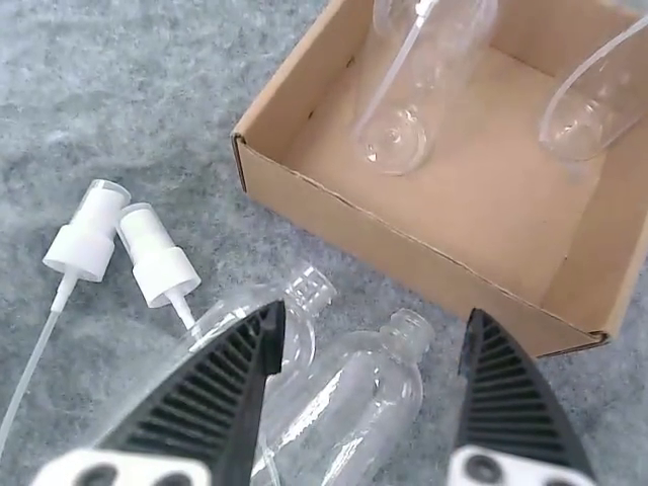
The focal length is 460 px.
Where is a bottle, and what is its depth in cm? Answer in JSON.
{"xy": [334, 425], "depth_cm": 18.3}
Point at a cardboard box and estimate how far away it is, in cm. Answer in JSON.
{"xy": [491, 228], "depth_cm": 22.2}
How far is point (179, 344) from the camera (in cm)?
19.1
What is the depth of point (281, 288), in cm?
20.3
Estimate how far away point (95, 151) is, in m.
0.222
